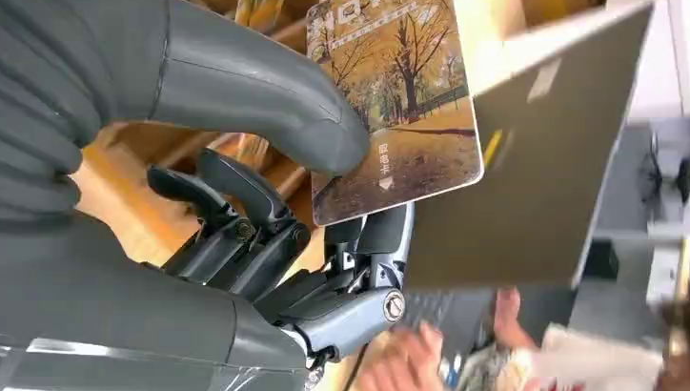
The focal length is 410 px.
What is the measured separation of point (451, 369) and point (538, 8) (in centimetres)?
68.9

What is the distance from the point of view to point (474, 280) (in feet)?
1.060

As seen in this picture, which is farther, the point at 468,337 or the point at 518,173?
the point at 468,337

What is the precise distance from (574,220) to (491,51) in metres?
0.506

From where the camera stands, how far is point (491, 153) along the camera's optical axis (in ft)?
1.518

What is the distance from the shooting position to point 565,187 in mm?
321

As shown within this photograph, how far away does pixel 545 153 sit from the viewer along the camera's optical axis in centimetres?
38.0

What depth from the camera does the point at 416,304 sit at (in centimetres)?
54.8

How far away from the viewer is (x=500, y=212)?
0.364 m

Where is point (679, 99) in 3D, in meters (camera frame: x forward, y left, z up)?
(0.635, -0.536, 0.154)

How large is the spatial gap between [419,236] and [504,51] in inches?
18.84

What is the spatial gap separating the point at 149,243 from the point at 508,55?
69.3cm

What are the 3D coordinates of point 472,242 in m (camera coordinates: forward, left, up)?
(0.361, -0.114, -0.042)

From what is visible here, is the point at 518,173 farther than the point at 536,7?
No

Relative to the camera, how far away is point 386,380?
1.449 feet

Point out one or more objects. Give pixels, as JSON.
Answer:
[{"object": "card", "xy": [394, 93]}]

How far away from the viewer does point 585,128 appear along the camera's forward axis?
14.19 inches
